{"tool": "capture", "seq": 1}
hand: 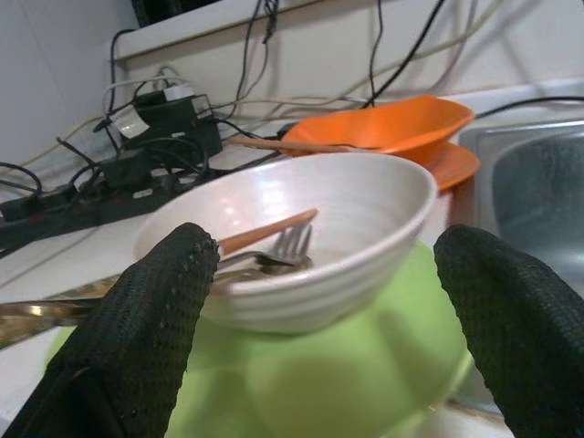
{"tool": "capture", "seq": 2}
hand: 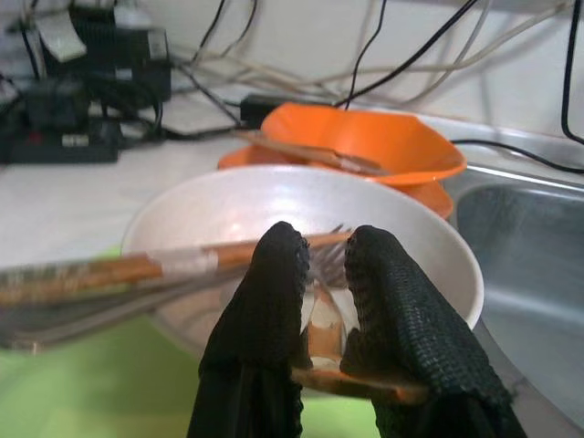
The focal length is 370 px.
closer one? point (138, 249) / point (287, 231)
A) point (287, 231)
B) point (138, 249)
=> A
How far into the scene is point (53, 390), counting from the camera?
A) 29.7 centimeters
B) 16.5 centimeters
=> B
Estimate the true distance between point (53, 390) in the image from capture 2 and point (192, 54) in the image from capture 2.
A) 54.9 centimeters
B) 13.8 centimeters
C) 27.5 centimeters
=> A
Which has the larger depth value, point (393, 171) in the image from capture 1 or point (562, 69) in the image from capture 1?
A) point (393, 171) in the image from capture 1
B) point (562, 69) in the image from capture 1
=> B
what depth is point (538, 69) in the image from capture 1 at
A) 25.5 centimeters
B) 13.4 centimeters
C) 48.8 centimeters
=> C
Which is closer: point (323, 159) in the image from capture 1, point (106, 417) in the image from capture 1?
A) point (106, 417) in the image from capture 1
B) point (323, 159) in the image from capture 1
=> A
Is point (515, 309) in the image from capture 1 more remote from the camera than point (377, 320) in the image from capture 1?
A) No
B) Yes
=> A
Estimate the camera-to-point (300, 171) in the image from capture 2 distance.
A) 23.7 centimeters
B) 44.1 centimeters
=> A
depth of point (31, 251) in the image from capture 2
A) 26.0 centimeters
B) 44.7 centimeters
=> A
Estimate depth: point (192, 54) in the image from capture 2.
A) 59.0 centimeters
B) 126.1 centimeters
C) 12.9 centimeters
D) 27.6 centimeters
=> A
